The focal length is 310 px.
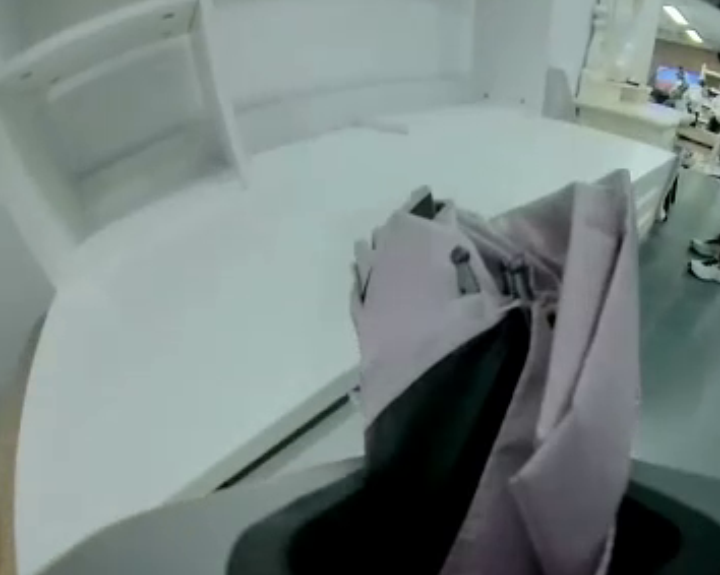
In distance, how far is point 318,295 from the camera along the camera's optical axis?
217 mm

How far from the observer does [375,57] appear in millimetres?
632

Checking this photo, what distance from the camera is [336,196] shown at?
34.6cm

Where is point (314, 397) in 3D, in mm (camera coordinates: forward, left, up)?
(157, 25, -55)

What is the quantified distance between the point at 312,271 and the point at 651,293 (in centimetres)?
154.8

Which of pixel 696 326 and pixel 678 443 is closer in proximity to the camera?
pixel 678 443

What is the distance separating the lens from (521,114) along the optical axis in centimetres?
62.8

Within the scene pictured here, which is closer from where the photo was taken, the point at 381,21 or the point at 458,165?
the point at 458,165

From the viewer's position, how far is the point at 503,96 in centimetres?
69.8

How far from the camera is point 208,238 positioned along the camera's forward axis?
327 mm

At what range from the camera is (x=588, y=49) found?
895mm

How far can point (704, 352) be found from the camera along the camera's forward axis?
0.694 metres

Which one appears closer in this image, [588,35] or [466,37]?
[466,37]

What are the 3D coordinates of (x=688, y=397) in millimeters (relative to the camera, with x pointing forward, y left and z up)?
(623, -1110, -403)

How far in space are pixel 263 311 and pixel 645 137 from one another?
138.9 centimetres

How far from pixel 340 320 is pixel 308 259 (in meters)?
0.081

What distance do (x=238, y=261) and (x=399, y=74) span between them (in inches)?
25.82

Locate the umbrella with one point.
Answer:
[537, 370]
